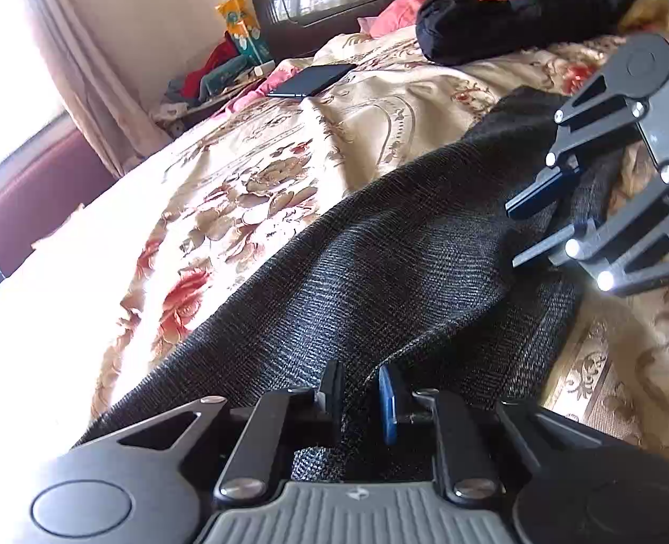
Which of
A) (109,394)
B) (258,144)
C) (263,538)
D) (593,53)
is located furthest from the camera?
(258,144)

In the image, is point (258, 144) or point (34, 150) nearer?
point (258, 144)

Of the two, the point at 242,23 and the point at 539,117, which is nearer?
the point at 539,117

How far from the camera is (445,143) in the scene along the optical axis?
1.244 ft

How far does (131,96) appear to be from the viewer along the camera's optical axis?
70.91 inches

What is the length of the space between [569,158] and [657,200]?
0.06 m

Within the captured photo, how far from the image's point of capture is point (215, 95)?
5.308 feet

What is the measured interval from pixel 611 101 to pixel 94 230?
0.83m

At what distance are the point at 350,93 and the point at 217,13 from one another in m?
1.54

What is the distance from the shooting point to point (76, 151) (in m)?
1.67

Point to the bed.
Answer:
(152, 207)

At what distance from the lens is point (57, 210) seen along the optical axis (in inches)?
65.24

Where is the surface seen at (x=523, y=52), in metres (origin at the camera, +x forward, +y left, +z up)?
(0.508, -0.295, 0.350)

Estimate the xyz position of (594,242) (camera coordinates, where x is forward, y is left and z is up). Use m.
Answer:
(0.153, -0.118, 0.014)

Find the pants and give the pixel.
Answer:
(355,250)

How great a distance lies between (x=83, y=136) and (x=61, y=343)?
1.81m

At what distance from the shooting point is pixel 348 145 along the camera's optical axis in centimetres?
43.5

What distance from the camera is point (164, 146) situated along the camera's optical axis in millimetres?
1856

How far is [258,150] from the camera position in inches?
23.09
